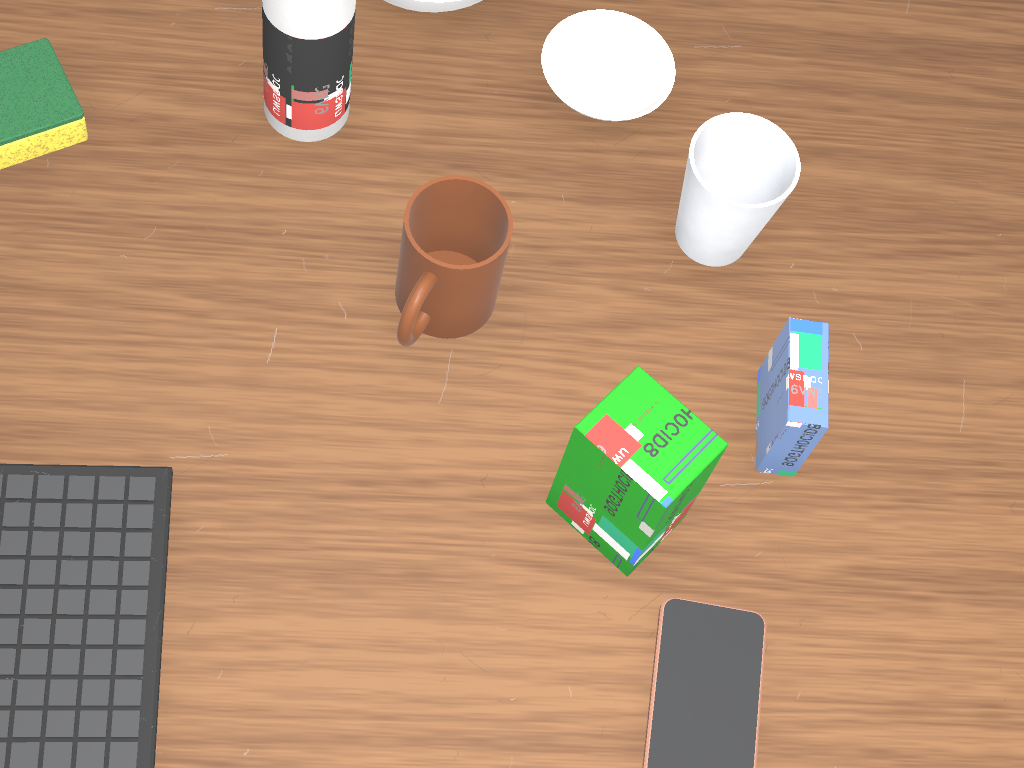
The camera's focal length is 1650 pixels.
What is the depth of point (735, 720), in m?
1.045
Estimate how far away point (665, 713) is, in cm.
104.1
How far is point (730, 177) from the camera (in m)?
1.193
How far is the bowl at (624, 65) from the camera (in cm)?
126.2
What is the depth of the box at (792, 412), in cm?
116.7
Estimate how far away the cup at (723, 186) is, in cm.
119.7
